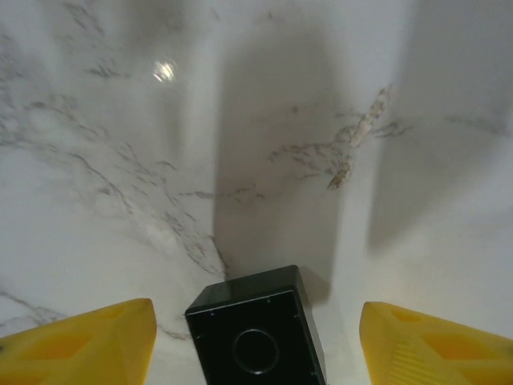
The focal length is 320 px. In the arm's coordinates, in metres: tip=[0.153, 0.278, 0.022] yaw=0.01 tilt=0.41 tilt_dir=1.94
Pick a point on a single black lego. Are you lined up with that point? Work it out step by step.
Single black lego: at (256, 338)
Going straight down, the gripper lands at: (258, 317)
Offset right in the picture ≈ 0.001 m
Offset up in the picture ≈ -0.002 m
Picture right, in the arm's axes = (cos(yaw), sin(yaw)) = (cos(0.01), sin(0.01)) = (1.000, 0.010)
Picture up, in the arm's axes = (-sin(yaw), cos(yaw)) = (-0.010, 1.000)
Move = offset right * picture right + offset up * picture up = 0.001 * (1.000, 0.010) + (-0.002) * (-0.010, 1.000) = (0.001, -0.002) m
Target = tip + move = (0.153, 0.278) + (0.001, -0.002) = (0.154, 0.276) m
Length of the move = sqrt(0.001^2 + (-0.002)^2) = 0.002 m
Lined up (within 0.02 m)? 0.002 < 0.02, so yes
